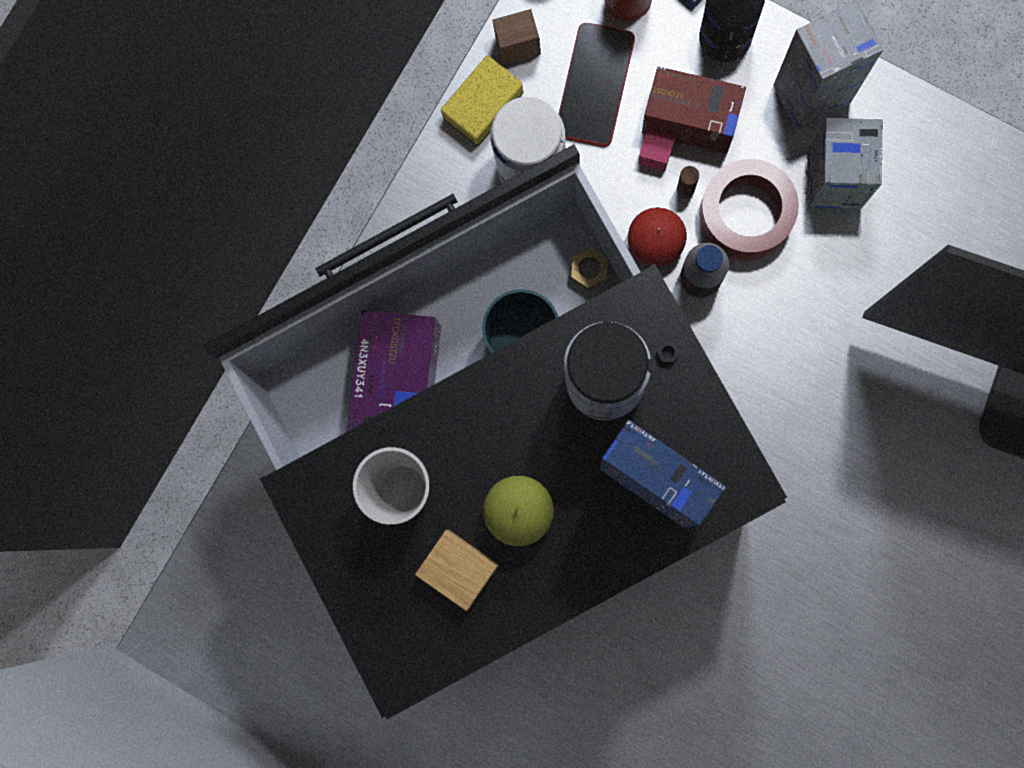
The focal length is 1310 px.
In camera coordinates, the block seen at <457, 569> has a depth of 1.25 m.
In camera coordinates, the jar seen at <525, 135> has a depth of 1.50 m.
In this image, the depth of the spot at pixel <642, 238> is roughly 1.57 m.
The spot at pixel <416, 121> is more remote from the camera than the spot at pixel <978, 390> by 0.78 m.
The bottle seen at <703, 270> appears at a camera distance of 1.50 m.
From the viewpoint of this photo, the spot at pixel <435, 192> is 1.65 m away.
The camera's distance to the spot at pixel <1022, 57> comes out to 2.31 m.
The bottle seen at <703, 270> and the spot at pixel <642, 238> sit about 0.10 m from each other.
